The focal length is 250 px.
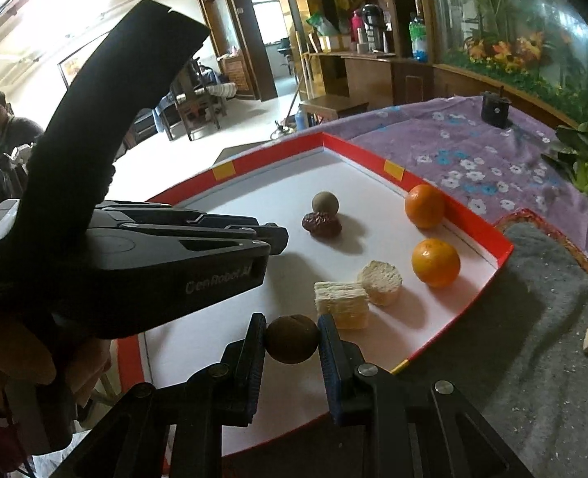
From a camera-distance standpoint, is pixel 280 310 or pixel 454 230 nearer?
pixel 280 310

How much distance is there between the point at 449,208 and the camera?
0.179 metres

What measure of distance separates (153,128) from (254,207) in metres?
4.319

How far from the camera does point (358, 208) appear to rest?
0.220m

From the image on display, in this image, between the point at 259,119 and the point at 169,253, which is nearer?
the point at 169,253

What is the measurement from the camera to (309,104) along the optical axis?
1.402 meters

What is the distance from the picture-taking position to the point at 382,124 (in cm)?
36.0

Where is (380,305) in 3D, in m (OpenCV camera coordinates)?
(0.053, 0.040, 0.144)

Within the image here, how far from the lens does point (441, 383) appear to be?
0.206 feet

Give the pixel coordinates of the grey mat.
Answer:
[539,335]

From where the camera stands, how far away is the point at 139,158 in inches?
113.88

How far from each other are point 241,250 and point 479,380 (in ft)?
0.496

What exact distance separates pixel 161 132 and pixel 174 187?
142.79 inches

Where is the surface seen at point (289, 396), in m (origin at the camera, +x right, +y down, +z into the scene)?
(-0.002, 0.083, 0.115)

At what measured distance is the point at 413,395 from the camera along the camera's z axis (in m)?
0.062

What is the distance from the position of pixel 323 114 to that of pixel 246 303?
4.617ft

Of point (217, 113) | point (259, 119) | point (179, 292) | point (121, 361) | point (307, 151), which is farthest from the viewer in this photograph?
point (217, 113)

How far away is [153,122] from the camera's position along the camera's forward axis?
3.380 m
